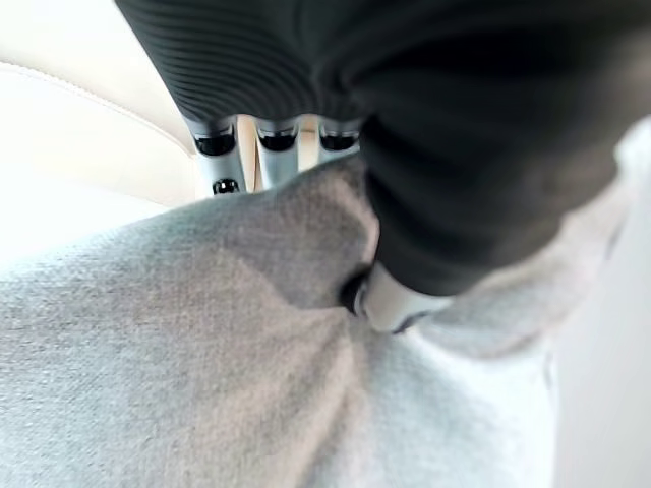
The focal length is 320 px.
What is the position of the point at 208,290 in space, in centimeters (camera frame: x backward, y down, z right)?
(-10.6, 0.9, -4.1)

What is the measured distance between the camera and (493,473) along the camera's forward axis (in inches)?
4.98

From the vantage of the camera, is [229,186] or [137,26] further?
[229,186]

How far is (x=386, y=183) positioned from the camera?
0.068m

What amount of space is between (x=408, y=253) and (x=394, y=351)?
0.221 ft

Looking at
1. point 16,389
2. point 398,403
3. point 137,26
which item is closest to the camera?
point 137,26

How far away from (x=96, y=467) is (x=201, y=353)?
0.037 metres

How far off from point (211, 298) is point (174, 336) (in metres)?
0.016

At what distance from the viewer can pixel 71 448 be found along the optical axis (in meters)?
0.085

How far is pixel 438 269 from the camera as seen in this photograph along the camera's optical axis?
0.076 m

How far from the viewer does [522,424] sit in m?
0.134

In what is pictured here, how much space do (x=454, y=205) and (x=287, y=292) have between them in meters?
0.069

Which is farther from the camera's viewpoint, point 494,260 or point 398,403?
point 398,403

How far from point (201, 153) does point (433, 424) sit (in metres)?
0.142

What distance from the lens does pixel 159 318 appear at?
10.2 centimetres

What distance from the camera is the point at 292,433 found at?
10.9 cm

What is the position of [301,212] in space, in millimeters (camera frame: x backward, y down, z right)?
(-112, -17, -11)

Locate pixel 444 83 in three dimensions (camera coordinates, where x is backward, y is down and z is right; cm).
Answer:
(-4.5, -2.5, 1.6)

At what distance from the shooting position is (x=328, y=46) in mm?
51

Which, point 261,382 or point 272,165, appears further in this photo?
point 272,165

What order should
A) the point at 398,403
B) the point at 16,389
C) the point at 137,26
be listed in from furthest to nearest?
the point at 398,403
the point at 16,389
the point at 137,26

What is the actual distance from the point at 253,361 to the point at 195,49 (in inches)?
3.48

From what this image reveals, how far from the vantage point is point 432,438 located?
127 mm
